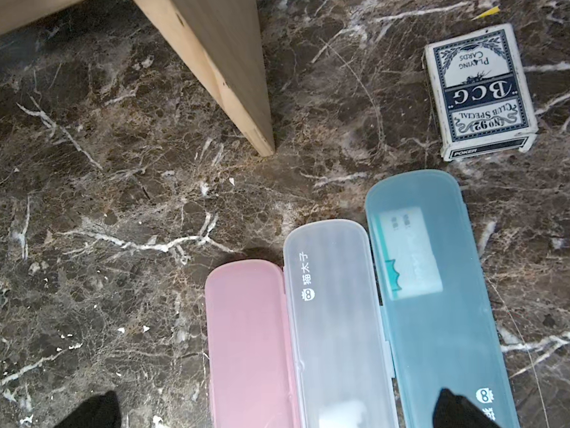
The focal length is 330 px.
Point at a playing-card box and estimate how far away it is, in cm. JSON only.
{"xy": [476, 90], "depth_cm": 26.6}
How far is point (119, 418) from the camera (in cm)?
10.0
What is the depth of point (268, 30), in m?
0.346
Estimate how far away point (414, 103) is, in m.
0.297
